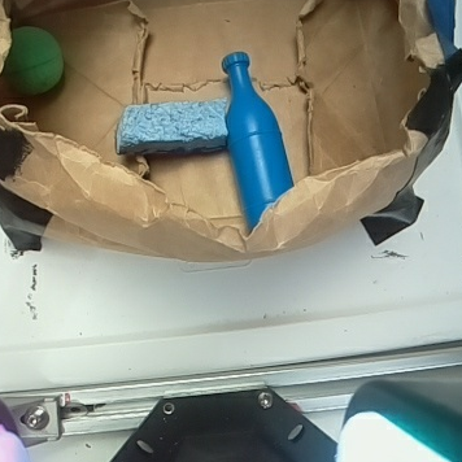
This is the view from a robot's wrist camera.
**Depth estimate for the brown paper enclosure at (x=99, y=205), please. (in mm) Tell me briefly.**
Roughly 164 mm from the viewpoint.

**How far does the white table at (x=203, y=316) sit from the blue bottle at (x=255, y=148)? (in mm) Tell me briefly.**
My estimate is 109 mm.

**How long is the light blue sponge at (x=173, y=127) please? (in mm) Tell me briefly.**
close to 66 mm

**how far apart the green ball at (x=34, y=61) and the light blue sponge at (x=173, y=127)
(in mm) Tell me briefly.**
It's about 99 mm.

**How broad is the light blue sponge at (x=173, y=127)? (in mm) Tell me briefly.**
I'd put it at 30 mm.

